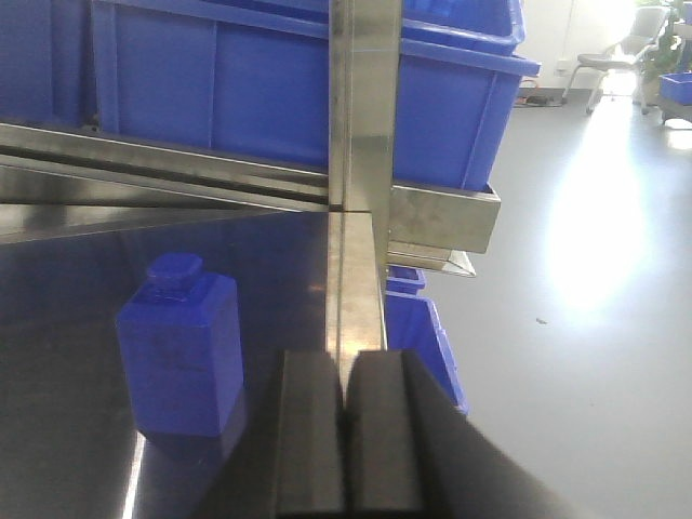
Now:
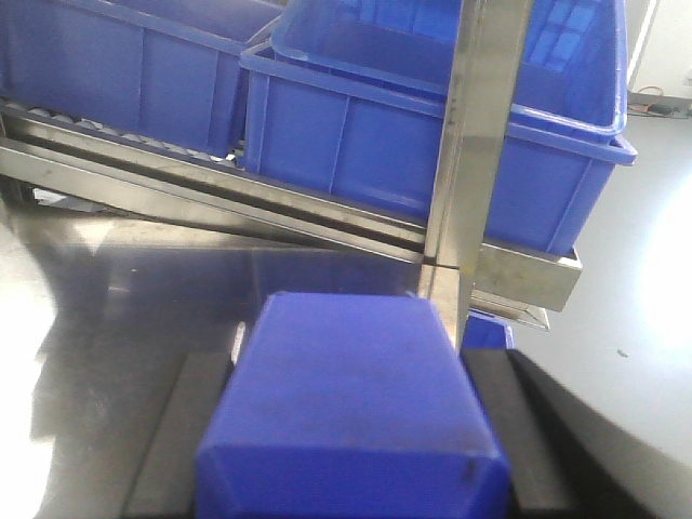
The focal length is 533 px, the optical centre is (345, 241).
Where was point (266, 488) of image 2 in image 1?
out of view
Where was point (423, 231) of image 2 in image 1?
[325, 181]
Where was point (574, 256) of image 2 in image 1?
[490, 191]
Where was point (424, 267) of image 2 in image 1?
[331, 214]
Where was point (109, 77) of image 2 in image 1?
out of view
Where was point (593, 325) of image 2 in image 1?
[509, 300]
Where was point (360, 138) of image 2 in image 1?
[237, 76]
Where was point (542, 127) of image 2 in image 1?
[440, 41]
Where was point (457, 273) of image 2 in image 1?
[369, 216]
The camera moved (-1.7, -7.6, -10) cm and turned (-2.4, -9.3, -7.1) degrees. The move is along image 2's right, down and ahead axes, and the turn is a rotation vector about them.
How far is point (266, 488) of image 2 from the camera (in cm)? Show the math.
Match in image 1: out of view, so can't triangulate
Depth ≈ 7.3 cm
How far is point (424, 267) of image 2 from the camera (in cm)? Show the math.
Match in image 1: (331, 214)
Lens distortion: small
Without the rotation = (331, 214) rotated by (2.4, 9.3, 7.1) degrees = (423, 195)
Parallax in y = 195 - 267 = -72 px
Pixels from centre = 195 - 241 = -46 px
Depth = (focal length * move down - pixels from centre * move ahead) / parallax = (533 * (-7.6) - (-46) * (-10)) / (-72) = (-4050.8 - 460) / (-72) = -4510.8 / (-72) = 62.7 cm
